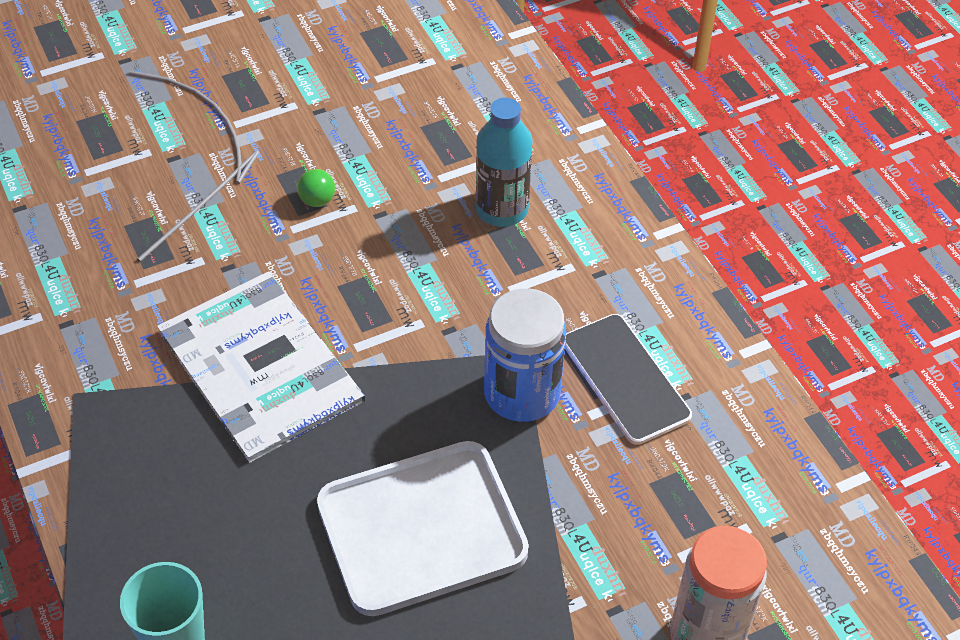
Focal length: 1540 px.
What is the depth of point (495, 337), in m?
1.381
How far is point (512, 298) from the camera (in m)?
1.400
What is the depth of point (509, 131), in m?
1.524
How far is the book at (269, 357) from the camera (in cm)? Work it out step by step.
Real span: about 12.6 cm
Edges: (207, 400), (312, 328)
Apparent span = sqrt((312 - 207)^2 + (400 - 328)^2) = 127 px
Depth = focal length * real span / apparent span = 1540 * 12.6 / 127 = 152.8 cm
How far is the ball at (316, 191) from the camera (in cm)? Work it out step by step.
Real span: about 3.8 cm
Edges: (316, 169), (316, 206)
Apparent span = 206 - 169 = 37 px
Depth = focal length * real span / apparent span = 1540 * 3.8 / 37 = 158.2 cm
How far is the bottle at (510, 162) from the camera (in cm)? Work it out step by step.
Real span: about 5.5 cm
Edges: (476, 162), (530, 162)
Apparent span = 530 - 476 = 54 px
Depth = focal length * real span / apparent span = 1540 * 5.5 / 54 = 156.9 cm
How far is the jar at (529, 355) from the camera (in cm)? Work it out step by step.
Real span: about 7.1 cm
Edges: (485, 354), (563, 356)
Apparent span = sqrt((563 - 485)^2 + (356 - 354)^2) = 78 px
Depth = focal length * real span / apparent span = 1540 * 7.1 / 78 = 140.2 cm
